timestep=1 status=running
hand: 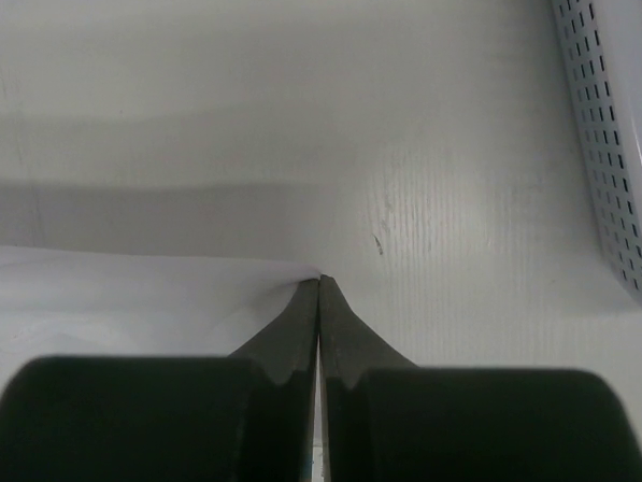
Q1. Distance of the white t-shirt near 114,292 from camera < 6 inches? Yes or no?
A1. No.

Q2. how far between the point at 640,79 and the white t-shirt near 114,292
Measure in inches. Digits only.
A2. 11.8

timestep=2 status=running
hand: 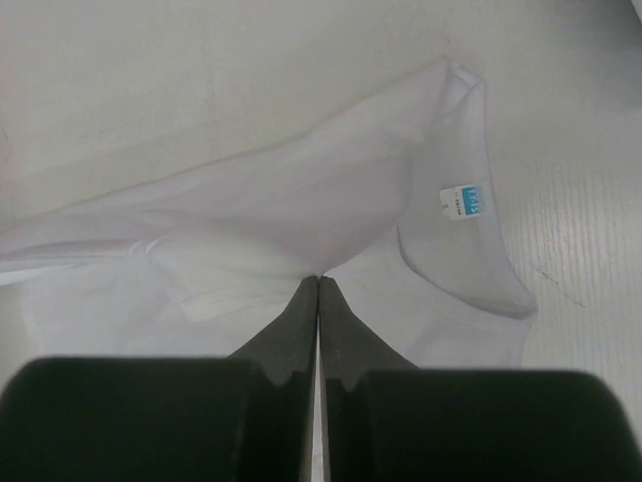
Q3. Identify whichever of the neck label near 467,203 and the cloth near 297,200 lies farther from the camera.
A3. cloth

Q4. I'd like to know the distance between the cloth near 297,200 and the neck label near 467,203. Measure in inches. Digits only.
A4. 5.5

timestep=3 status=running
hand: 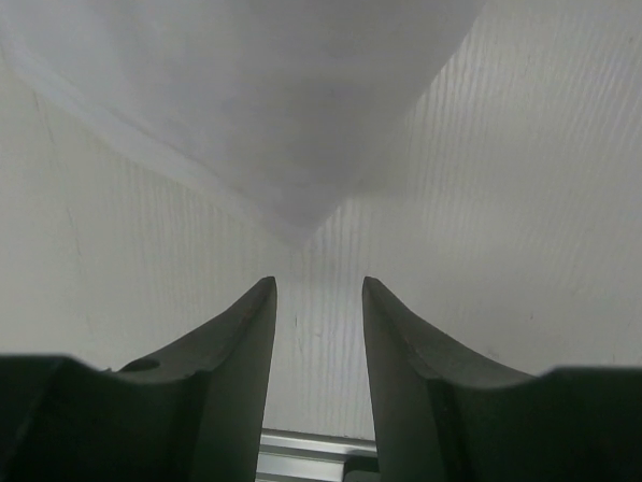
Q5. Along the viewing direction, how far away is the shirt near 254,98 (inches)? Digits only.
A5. 7.2

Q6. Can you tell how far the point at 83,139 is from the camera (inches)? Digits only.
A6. 7.8

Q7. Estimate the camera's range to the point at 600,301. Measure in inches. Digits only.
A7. 8.4

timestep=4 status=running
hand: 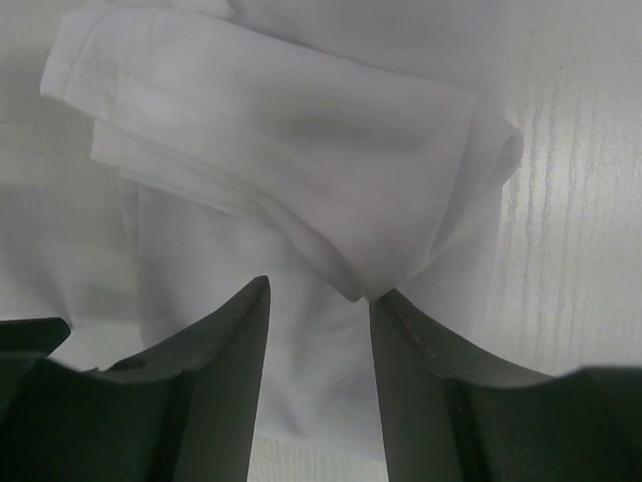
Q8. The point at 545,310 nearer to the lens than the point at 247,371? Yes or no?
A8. No.

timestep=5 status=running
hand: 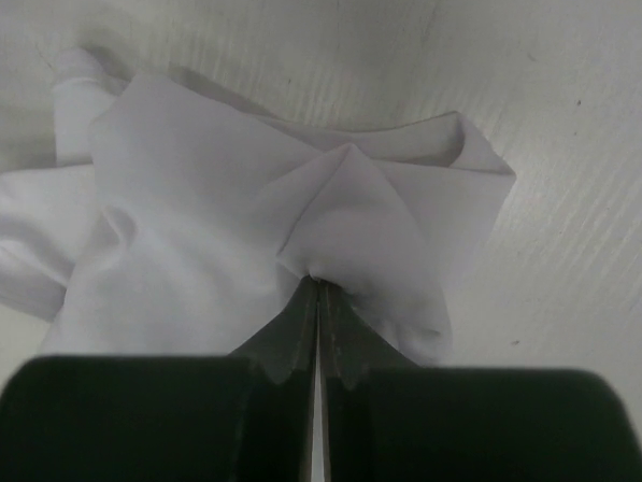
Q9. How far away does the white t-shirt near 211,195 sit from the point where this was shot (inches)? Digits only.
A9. 6.0

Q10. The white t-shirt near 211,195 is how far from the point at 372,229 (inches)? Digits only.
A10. 2.4

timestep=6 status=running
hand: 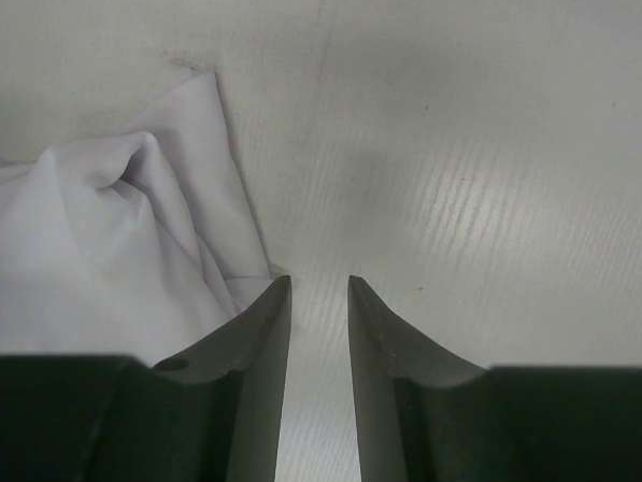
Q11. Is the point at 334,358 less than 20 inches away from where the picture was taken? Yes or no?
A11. Yes.

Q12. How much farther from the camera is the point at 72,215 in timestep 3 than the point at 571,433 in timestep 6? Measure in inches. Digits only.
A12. 7.4

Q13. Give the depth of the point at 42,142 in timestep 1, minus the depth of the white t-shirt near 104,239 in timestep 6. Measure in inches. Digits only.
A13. 1.4

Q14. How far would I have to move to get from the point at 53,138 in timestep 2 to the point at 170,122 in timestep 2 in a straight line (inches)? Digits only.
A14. 7.2

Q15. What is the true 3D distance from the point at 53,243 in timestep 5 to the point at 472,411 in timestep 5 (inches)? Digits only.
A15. 7.5

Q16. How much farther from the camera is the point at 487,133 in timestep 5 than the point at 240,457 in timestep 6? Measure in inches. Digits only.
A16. 3.9

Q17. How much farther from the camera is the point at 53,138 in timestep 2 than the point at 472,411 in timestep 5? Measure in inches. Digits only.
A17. 18.5

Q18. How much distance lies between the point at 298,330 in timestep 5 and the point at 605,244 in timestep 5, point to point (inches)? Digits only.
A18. 5.7

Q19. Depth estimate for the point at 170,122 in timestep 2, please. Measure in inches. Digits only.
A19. 16.8

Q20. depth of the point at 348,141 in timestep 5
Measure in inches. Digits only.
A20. 6.5

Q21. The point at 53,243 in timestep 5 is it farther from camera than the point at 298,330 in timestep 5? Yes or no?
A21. Yes.

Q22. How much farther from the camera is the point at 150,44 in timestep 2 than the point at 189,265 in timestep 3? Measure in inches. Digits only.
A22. 8.3

